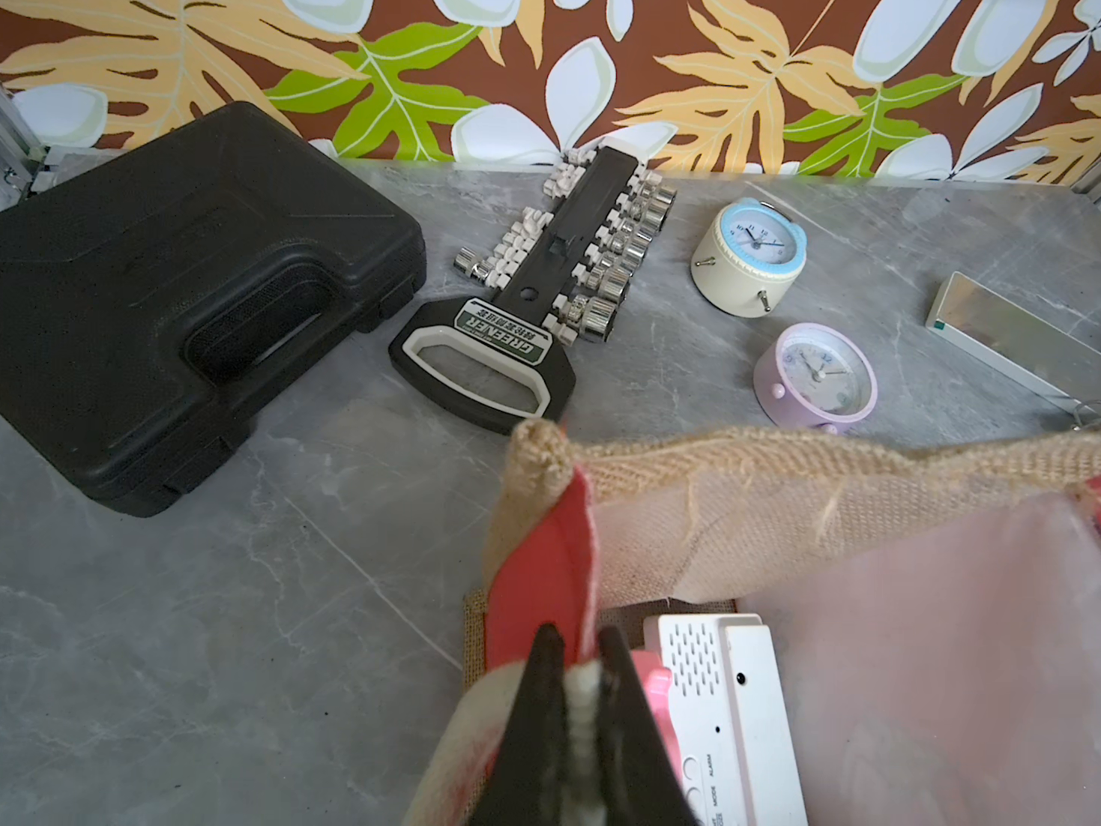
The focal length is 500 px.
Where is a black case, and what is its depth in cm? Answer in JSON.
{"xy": [131, 306], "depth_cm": 28.1}
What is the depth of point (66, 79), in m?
0.396
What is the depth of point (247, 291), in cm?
30.5
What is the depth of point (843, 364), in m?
0.408
